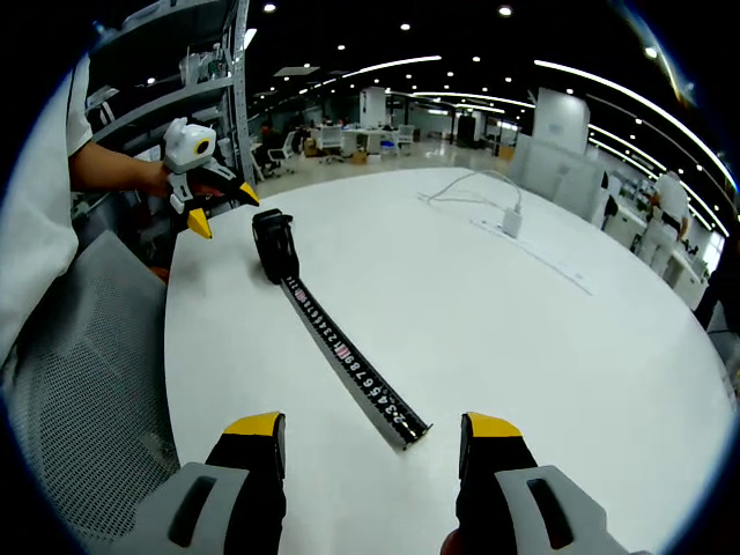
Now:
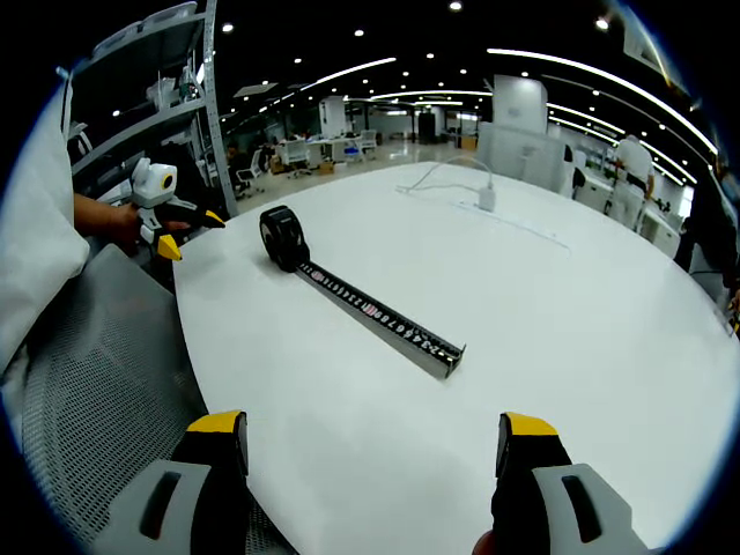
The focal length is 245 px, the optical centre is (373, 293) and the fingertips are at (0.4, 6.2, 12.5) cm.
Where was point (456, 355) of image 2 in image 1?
[421, 430]
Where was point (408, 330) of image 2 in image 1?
[376, 387]
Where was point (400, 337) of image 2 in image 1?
[365, 393]
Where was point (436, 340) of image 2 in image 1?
[403, 407]
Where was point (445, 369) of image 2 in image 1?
[405, 443]
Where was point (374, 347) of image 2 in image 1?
[336, 396]
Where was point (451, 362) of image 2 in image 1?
[414, 436]
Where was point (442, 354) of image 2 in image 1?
[405, 425]
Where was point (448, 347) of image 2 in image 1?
[414, 419]
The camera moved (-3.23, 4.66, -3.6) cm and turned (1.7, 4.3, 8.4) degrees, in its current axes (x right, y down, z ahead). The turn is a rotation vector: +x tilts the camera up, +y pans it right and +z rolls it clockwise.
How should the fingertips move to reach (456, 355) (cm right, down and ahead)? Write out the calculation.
Same point in image 1: (421, 430)
Lens distortion: too large to triangulate
Estimated depth: about 19.1 cm
Right of the camera: about 6.9 cm
Down from the camera: about 5.2 cm
Offset = (right, down, depth) - fingertips = (6.9, 5.2, 19.1) - (0.4, 6.2, 12.5) = (6.5, -1.0, 6.6) cm
Between the fingers? no
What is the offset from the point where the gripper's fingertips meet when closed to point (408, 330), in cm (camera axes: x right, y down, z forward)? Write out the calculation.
Same point in image 1: (376, 387)
Lens distortion: small
Without the rotation = (376, 387) rotated by (-1.7, -4.3, -8.4) degrees = (372, 395)
Shift in y = 395 - 330 = 65 px
Pixels from centre = 395 - 293 = 102 px
Depth = (focal length * move down - pixels from centre * move ahead) / shift = (245 * 4.66 - 102 * (-3.6)) / 65 = (1141.7 - (-367.2)) / 65 = 1508.9 / 65 = 23.2 cm
Right of the camera = (x - centre x) * depth / focal length = (408 - 373) * 23.2 / 245 = 3.3 cm
Down from the camera = (y - centre y) * depth / focal length = (330 - 293) * 23.2 / 245 = 3.5 cm
Offset = (right, down, depth) - fingertips = (3.3, 3.5, 23.2) - (0.4, 6.2, 12.5) = (2.9, -2.7, 10.7) cm
Between the fingers? no
